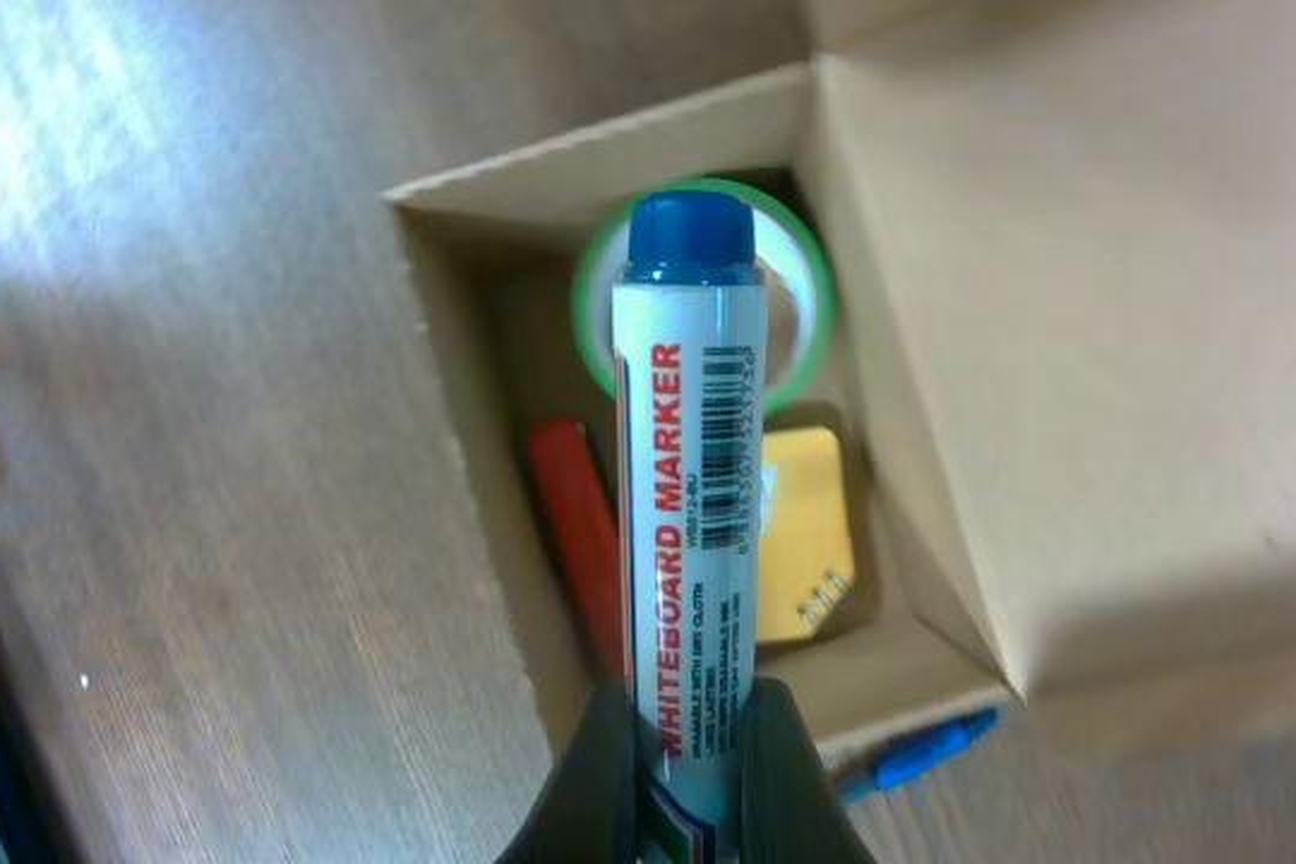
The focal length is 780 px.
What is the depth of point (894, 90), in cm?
21.8
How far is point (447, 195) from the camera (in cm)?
23.2
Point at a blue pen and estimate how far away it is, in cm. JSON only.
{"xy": [949, 740], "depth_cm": 30.6}
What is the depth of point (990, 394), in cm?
21.6
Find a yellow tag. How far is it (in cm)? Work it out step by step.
Pixel: (805, 536)
Edges: (804, 636), (810, 427)
Apparent size = √((810 − 804)² + (636 − 427)²) = 209 px
Physical size ≈ 8.1 cm
Distance = focal length × physical size / apparent size = 780 × 8.1 / 209 = 30.2 cm
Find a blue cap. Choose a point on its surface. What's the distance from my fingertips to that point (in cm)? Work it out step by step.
Where the fingertips would meet: at (692, 716), depth ≈ 9.5 cm
Blue cap: at (692, 226), depth ≈ 7.5 cm
Ahead = object depth − fingertip depth = 7.5 − 9.5 = -2.0 cm
Right of the fingertips ≈ 0.0 cm
Down from the fingertips ≈ -5.4 cm
Distance = √(ahead² + right² + down²) = √((-2.0)² + 0.0² + (-5.4)²) = 5.8 cm
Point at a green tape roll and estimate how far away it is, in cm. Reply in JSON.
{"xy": [788, 250], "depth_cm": 27.8}
